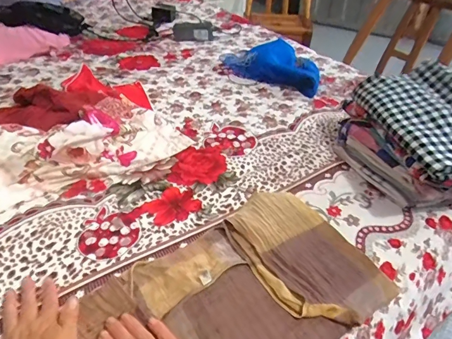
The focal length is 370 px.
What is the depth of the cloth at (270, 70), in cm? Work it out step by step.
Opposite edges: (222, 56), (318, 85)
True span: about 28.6 cm
Span in pixels = sqrt((318 - 222)^2 + (85 - 56)^2) = 100 px
Distance from the camera = focal length * true span / span in pixels = 370 * 28.6 / 100 = 105.8 cm
